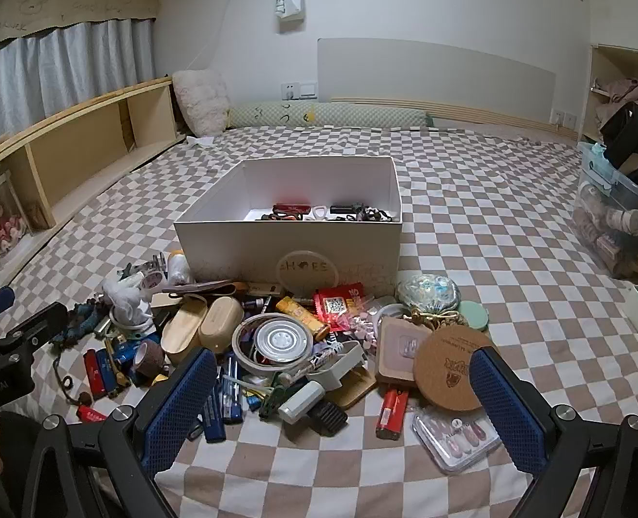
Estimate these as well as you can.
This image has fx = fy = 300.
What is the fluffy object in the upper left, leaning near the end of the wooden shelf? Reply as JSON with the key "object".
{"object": "pillow"}

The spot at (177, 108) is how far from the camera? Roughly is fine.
roughly 1075 mm

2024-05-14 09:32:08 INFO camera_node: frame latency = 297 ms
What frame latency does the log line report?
297 ms

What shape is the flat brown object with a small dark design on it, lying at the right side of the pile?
Round, like a disc

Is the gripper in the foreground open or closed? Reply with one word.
Open

